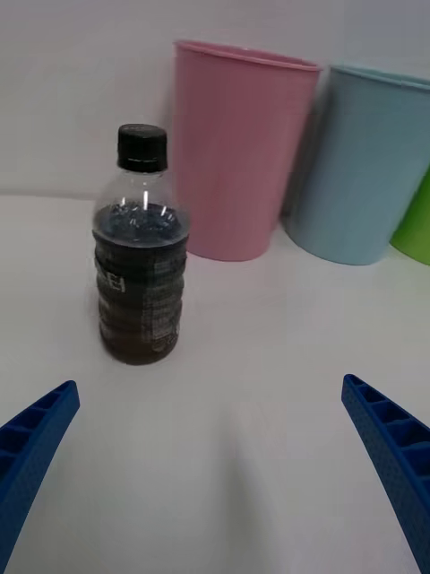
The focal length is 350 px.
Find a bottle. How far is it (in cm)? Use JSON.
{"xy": [140, 251], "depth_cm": 23.1}
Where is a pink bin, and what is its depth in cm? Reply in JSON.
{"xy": [239, 148], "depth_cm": 36.9}
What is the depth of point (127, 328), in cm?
27.3
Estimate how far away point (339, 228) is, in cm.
46.8
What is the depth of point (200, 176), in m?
0.40
